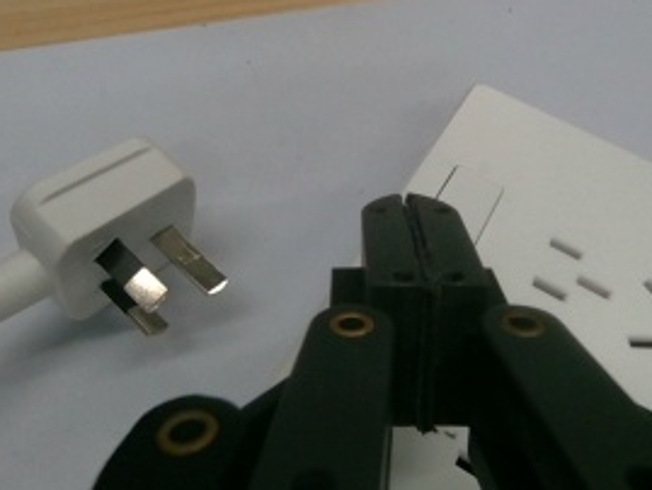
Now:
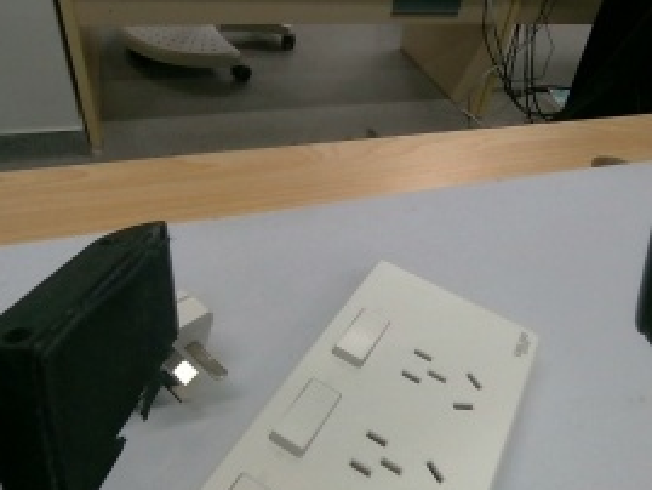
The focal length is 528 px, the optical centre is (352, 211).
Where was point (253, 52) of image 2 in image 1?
out of view
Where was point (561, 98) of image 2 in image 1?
out of view
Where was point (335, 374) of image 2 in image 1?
hidden
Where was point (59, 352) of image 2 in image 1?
on the gripper
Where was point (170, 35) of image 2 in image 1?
out of view
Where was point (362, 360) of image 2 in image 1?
hidden
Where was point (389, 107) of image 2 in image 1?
out of view
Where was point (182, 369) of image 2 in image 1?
[143, 283]
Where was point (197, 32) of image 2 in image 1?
out of view
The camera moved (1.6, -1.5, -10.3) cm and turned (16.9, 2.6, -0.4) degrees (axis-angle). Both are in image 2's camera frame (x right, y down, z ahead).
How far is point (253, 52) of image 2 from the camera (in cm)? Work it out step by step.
Match in image 1: out of view, so can't triangulate
Depth by eye ~ 197.9 cm
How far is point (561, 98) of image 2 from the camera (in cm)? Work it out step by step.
Match in image 1: out of view, so can't triangulate
Depth by eye ~ 183.2 cm
